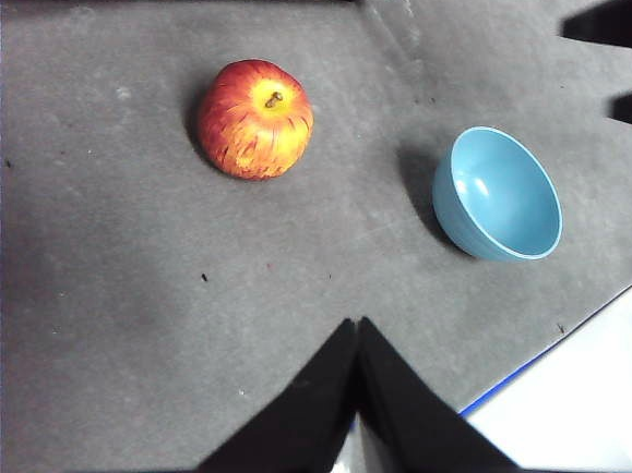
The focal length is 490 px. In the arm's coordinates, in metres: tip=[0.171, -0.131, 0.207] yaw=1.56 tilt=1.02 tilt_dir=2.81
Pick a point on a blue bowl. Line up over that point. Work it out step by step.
Blue bowl: pixel (499, 195)
Where the gripper would land: (193, 447)
Gap right in the picture ≈ 0.243 m
Gap up in the picture ≈ 0.232 m
Picture right, in the arm's axes = (cos(yaw), sin(yaw)) = (cos(1.56), sin(1.56)) = (0.011, 1.000)
Picture up, in the arm's axes = (-sin(yaw), cos(yaw)) = (-1.000, 0.011)
Move = gap right × picture right + gap up × picture up = 0.243 × (0.011, 1.000) + 0.232 × (-1.000, 0.011) = (-0.229, 0.246) m
Target = tip + move = (0.171, -0.131) + (-0.229, 0.246) = (-0.058, 0.115) m
Length of the move = √((-0.229)² + 0.246²) = 0.336 m
Lined up to begin with (within 0.02 m)? 0.336 ≥ 0.02, so no
